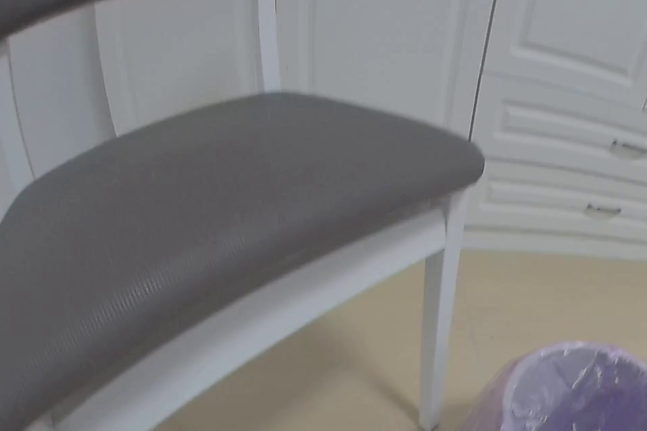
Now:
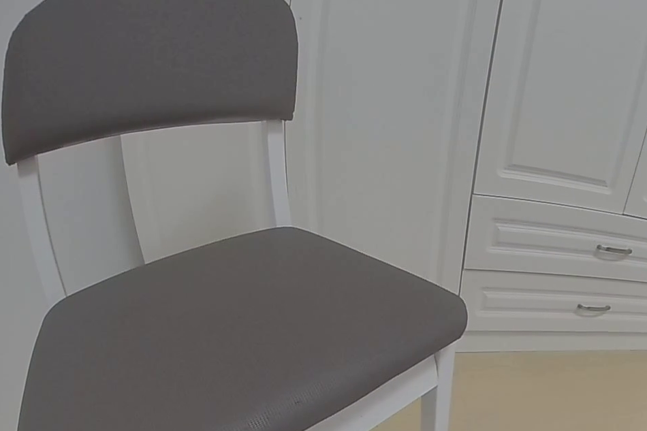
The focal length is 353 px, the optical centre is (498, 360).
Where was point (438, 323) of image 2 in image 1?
[448, 162]
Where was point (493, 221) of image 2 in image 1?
[503, 103]
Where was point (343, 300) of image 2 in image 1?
[340, 139]
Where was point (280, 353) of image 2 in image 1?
[263, 181]
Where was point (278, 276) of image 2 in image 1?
[265, 124]
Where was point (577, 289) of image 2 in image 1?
[589, 187]
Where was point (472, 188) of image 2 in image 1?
[481, 66]
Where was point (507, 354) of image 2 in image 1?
[510, 253]
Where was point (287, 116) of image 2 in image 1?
out of view
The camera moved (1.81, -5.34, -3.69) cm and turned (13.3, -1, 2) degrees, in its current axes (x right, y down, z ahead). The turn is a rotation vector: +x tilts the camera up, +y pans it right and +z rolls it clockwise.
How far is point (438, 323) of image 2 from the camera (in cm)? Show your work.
Match in image 1: (448, 162)
Lens distortion: too large to triangulate
Estimated depth ≈ 30.0 cm
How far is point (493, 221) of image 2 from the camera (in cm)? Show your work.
Match in image 1: (503, 103)
Lens distortion: too large to triangulate
Estimated depth ≈ 79.0 cm
